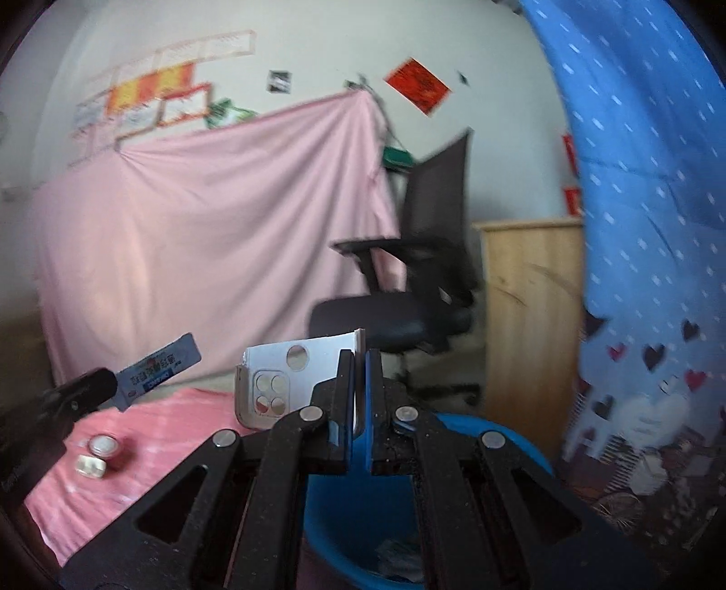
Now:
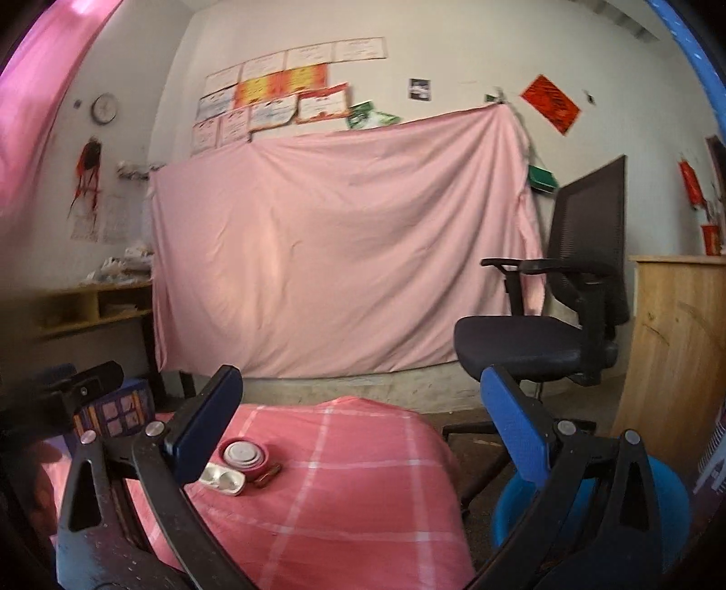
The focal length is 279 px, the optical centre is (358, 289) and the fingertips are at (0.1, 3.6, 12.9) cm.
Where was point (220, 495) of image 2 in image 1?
[89, 479]
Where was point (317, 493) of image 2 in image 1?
[152, 469]
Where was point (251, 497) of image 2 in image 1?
[109, 478]
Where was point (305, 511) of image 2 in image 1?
[143, 484]
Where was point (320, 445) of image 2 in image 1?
[158, 432]
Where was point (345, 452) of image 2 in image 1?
[176, 436]
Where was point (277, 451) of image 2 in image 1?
[128, 441]
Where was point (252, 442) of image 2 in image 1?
[112, 436]
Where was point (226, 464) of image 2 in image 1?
[93, 455]
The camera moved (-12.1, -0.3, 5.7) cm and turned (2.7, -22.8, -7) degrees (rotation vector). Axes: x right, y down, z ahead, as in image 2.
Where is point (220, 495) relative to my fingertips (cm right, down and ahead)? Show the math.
Same point in image 1: (89, 479)
Lens distortion: too large to triangulate
Depth by eye ≈ 18.6 cm
Right of the camera ≈ -13.2 cm
Down from the camera ≈ 19.5 cm
From the fingertips = (right, down, depth) - fingertips = (-13.2, 19.5, 18.6) - (0.1, 3.6, 12.9) = (-13.3, 15.9, 5.7) cm
If I closed now, would that point be between the fingertips? no
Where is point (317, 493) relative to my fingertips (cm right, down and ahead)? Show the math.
Same point in image 1: (152, 469)
Lens distortion: too large to triangulate
Depth by eye ≈ 20.6 cm
Right of the camera ≈ -3.8 cm
Down from the camera ≈ 18.9 cm
From the fingertips = (right, down, depth) - fingertips = (-3.8, 18.9, 20.6) - (0.1, 3.6, 12.9) = (-3.9, 15.3, 7.7) cm
If I closed now, would that point be between the fingertips? no
